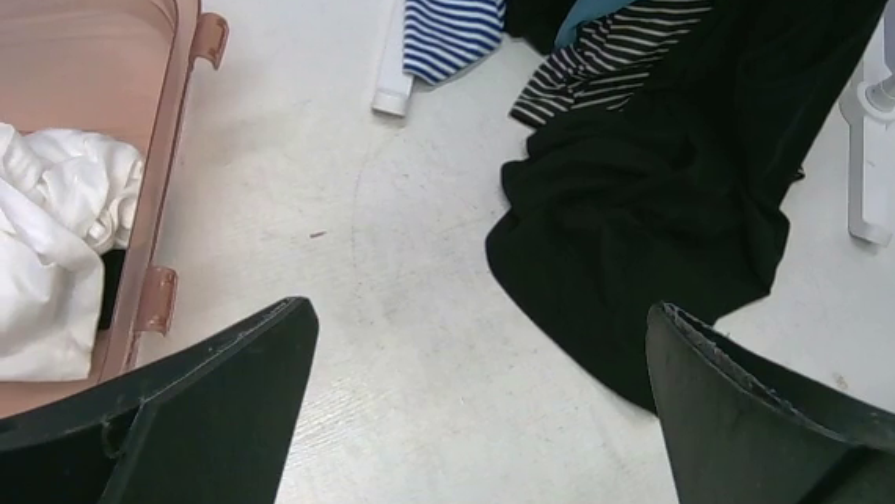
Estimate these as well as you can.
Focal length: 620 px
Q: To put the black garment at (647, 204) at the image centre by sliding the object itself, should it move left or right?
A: Left.
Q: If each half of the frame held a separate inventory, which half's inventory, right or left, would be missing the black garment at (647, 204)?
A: Left.
